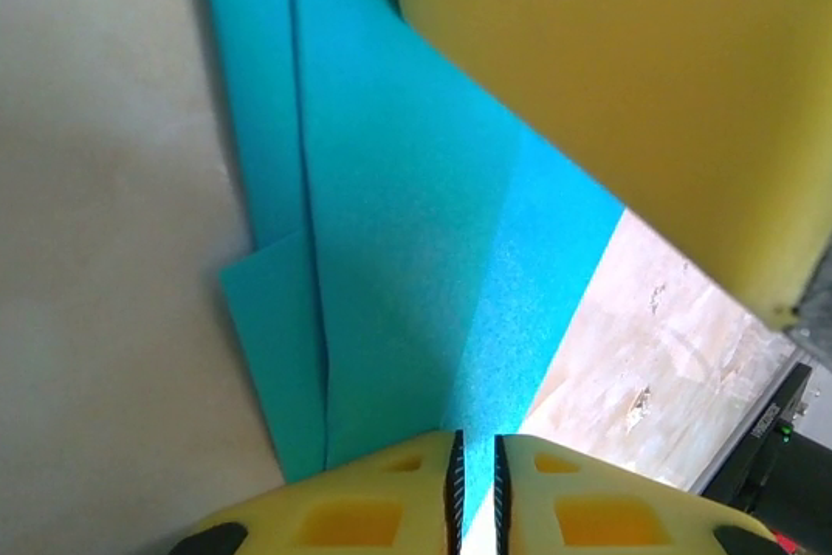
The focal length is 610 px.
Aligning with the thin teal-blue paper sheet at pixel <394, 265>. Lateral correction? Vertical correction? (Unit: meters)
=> 0.010 to the left, then 0.037 up
